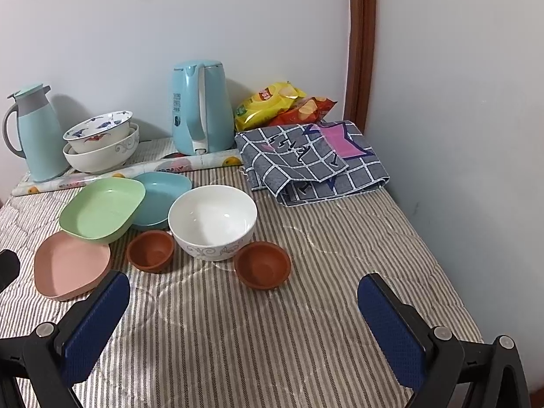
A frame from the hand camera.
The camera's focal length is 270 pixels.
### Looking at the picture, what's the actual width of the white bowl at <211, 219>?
About 119 millimeters.

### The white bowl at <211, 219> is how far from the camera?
408 millimeters, roughly.

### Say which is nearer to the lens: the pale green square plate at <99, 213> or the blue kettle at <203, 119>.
The closer one is the pale green square plate.

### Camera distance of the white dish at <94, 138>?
About 489 millimeters.

